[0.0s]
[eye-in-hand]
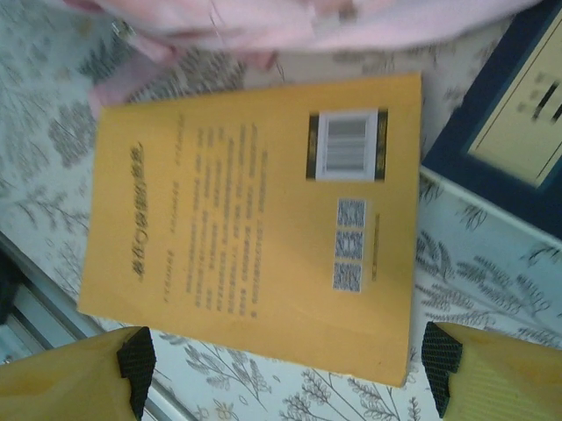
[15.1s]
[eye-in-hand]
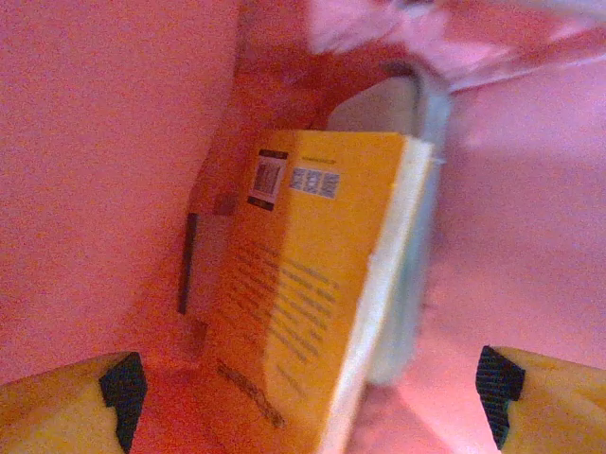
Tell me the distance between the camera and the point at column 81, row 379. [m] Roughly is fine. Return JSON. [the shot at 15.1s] {"estimate_m": 0.08}
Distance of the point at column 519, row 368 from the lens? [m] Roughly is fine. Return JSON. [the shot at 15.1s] {"estimate_m": 0.08}
